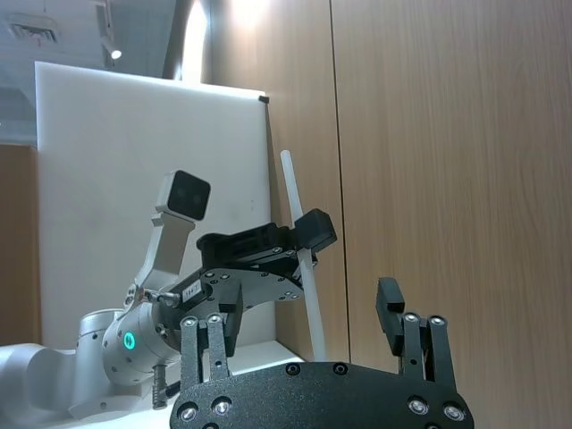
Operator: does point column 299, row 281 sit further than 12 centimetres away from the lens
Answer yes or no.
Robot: yes
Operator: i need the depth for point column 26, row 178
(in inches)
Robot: Roughly 28.6 inches.
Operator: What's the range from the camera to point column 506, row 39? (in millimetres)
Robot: Point column 506, row 39 sits about 358 millimetres away.
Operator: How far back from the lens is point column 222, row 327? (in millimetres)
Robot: Around 150 millimetres.
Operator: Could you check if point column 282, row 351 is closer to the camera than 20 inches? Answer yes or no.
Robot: no
